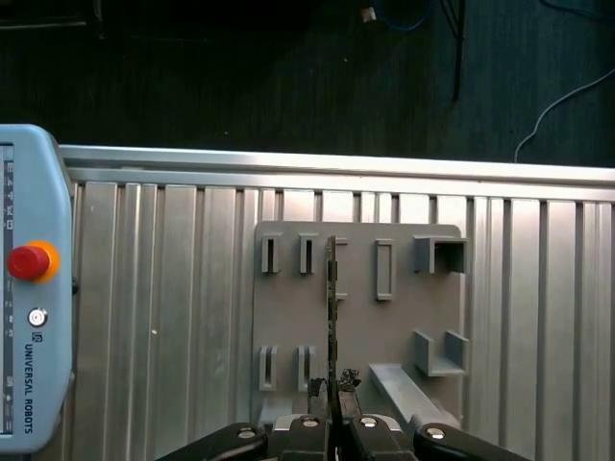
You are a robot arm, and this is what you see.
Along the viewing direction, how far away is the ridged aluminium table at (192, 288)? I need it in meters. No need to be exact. 0.38 m
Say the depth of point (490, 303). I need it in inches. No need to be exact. 15 in
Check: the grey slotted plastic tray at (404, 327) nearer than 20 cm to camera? Nope
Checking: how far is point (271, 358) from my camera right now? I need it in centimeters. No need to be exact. 36 cm
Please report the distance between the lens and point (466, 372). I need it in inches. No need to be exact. 13 in
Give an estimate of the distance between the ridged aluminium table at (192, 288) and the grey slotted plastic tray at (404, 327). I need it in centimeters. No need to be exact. 21 cm
